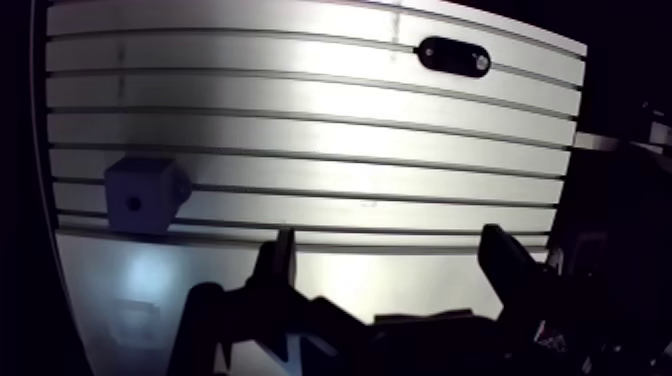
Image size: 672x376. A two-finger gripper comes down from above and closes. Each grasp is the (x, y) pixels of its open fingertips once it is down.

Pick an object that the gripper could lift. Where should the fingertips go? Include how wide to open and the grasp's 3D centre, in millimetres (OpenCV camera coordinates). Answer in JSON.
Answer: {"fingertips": [[469, 76], [470, 45]], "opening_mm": 42, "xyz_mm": [192, -170, 451]}

